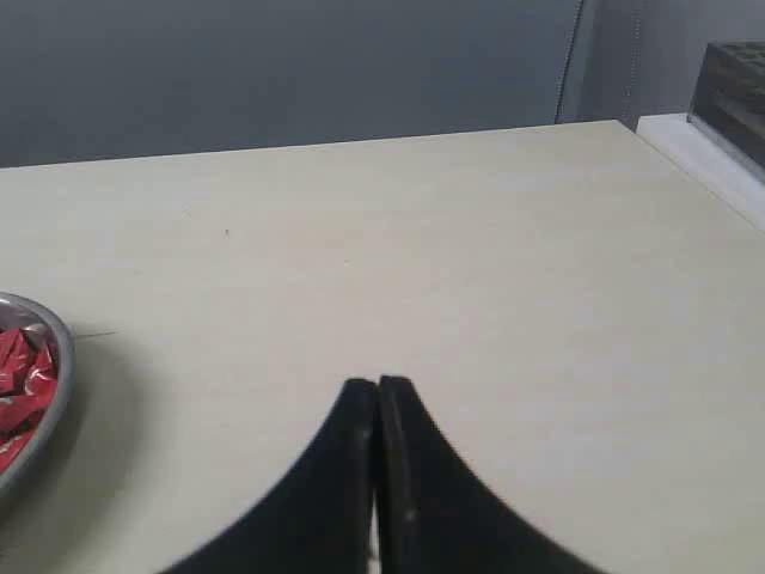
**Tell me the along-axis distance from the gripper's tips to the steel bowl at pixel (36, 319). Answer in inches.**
Close to 9.1 in.

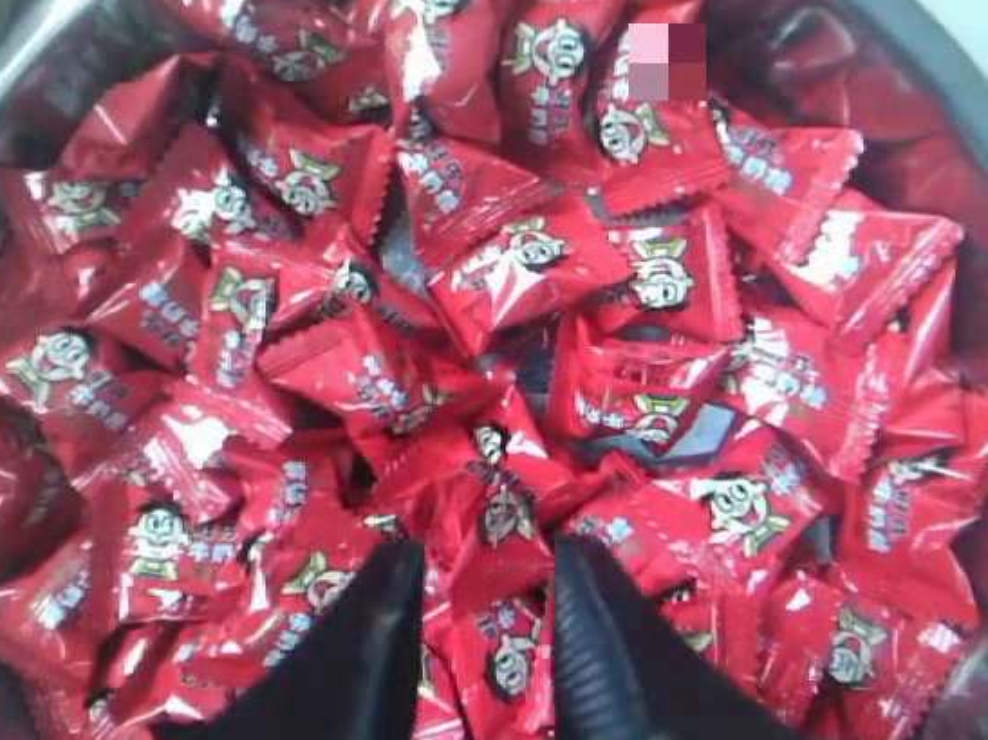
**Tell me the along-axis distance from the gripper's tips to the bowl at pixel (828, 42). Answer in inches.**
Close to 2.9 in.

